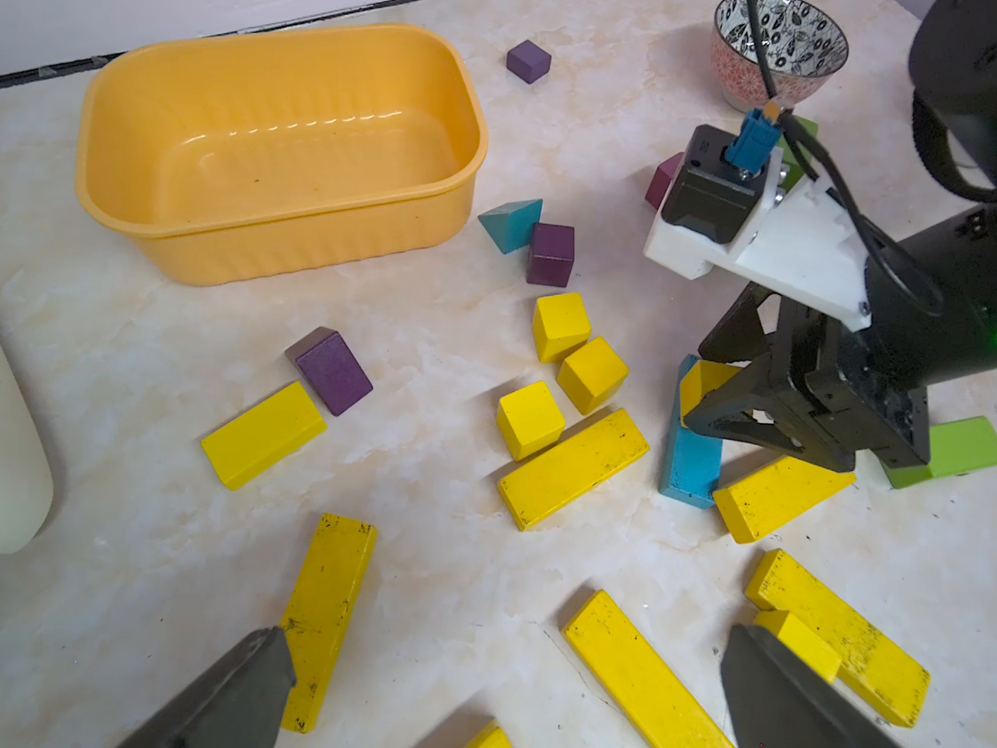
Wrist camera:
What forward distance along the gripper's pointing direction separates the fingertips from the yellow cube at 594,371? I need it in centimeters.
About 20.1 cm
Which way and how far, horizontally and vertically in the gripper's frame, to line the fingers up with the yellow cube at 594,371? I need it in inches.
Right by 2.2 in and down by 1.4 in
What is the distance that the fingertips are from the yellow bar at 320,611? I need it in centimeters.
About 17.7 cm
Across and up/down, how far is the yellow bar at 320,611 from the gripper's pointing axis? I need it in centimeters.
Left by 9.1 cm and down by 11.2 cm
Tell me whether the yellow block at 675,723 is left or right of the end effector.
Right
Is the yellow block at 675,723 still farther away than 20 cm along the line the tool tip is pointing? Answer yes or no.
No
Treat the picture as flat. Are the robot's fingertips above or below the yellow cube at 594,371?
Below
